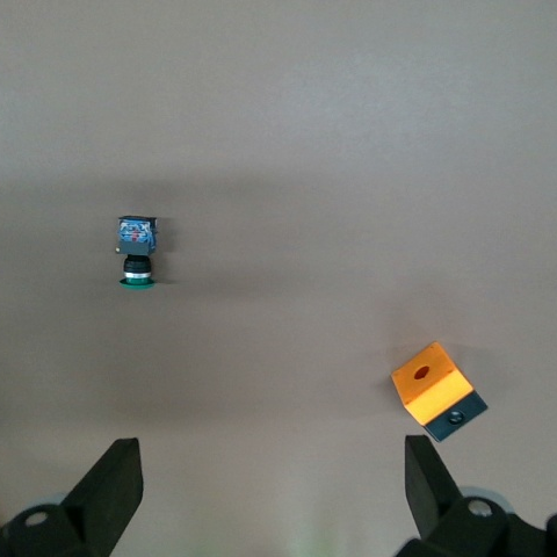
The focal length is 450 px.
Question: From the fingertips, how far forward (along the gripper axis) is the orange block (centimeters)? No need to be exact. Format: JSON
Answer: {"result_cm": 32}

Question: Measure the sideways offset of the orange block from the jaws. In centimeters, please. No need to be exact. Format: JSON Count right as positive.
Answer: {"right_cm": 16}

